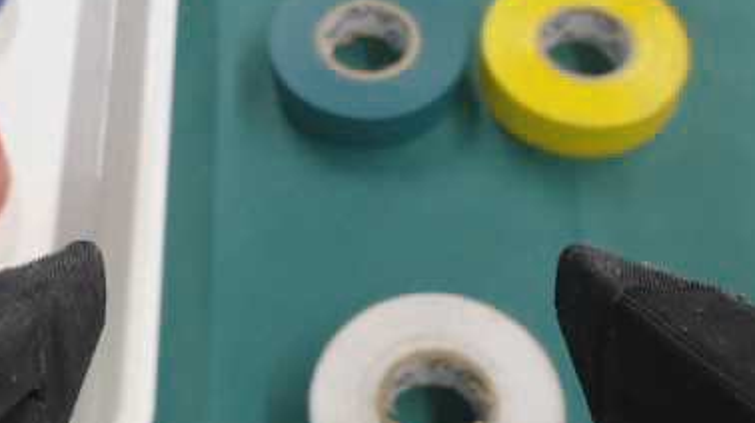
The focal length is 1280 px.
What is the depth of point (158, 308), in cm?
38.7
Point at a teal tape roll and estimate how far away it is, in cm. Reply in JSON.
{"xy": [346, 100], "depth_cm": 45.0}
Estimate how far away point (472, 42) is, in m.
0.49
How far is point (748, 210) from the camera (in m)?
0.45
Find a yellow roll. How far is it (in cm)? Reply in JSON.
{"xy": [568, 110], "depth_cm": 45.0}
